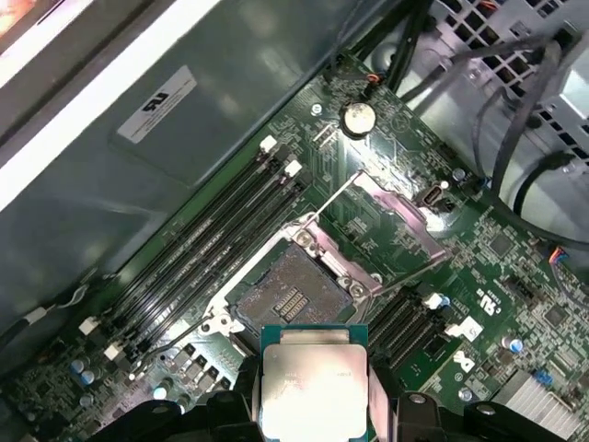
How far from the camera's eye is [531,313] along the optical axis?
23.6 cm

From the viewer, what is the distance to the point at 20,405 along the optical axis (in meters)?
0.22

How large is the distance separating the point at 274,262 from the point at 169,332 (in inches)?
3.08

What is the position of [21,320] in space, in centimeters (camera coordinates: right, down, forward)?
(-13.1, 4.6, 17.4)

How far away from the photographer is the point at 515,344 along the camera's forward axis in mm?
226

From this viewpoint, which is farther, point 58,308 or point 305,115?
point 305,115

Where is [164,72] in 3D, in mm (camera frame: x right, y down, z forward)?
(-38, -45, 106)

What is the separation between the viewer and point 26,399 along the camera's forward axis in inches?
8.71

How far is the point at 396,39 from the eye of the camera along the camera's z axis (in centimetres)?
25.3

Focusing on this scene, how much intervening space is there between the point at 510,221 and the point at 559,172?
58mm

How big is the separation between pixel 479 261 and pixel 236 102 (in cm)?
18.1

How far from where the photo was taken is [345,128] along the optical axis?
0.23 m

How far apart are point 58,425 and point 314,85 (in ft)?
0.86

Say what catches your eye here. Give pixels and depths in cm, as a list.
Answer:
- cpu (313, 379): 14.9 cm
- open socket (282, 296): 22.7 cm

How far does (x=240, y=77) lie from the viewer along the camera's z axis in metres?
0.15

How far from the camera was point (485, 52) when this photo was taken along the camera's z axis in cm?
23.3

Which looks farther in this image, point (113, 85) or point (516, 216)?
point (516, 216)

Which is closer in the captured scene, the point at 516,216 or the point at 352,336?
the point at 352,336
